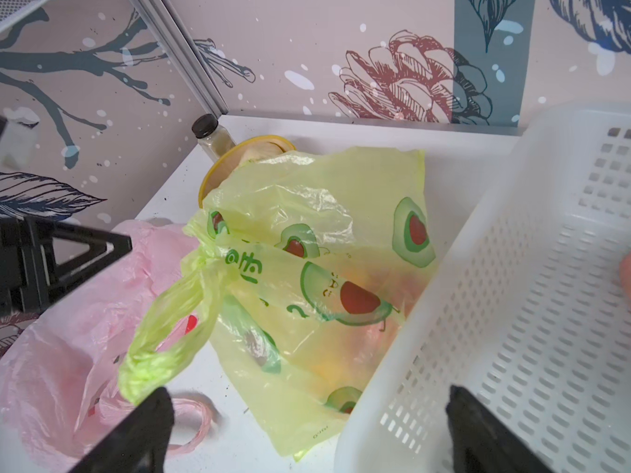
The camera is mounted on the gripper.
[request] So which is further, the spot at column 398, row 260 or the spot at column 458, row 45? Answer in a sentence.
[reply] The spot at column 458, row 45 is further.
[request] Now determine: the spot at column 203, row 101 or the spot at column 86, row 47, which is farther from the camera? Answer in a sentence.
[reply] That would be the spot at column 203, row 101.
[request] Tell me the distance from the camera to the spot at column 295, row 30. I need it in metres. Tell me briefly.
[reply] Roughly 0.513 m.
